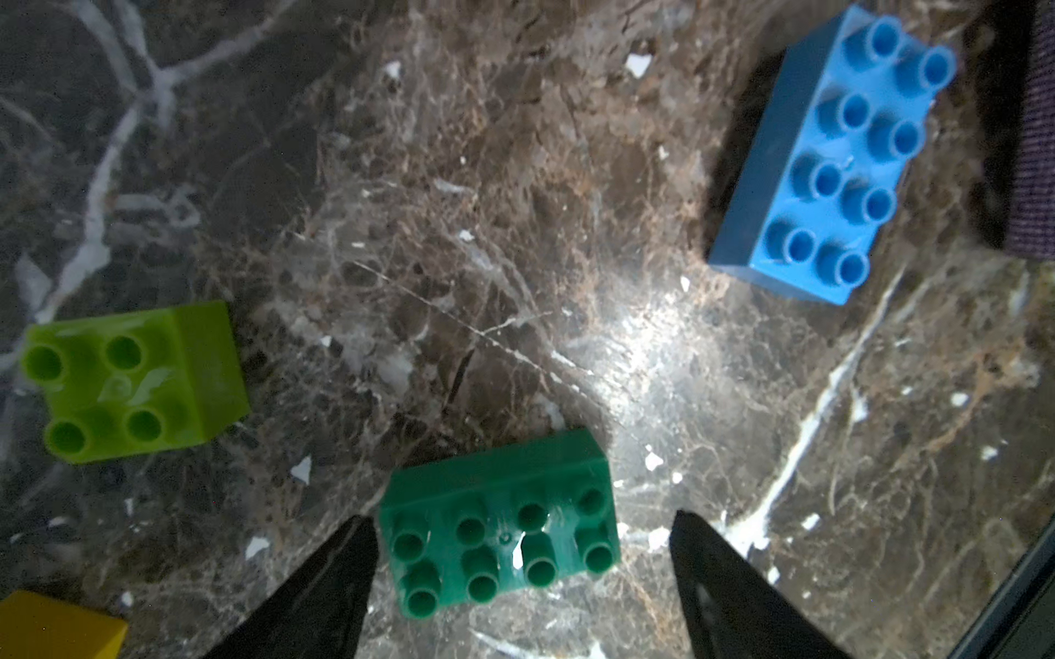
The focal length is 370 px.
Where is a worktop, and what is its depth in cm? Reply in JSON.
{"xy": [515, 257], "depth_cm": 11.1}
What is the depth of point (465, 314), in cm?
11.2
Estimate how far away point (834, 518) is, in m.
0.137
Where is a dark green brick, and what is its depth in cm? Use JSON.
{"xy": [498, 533], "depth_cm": 10.1}
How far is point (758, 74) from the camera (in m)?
0.110
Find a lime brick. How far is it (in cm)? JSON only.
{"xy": [133, 381], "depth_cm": 8.5}
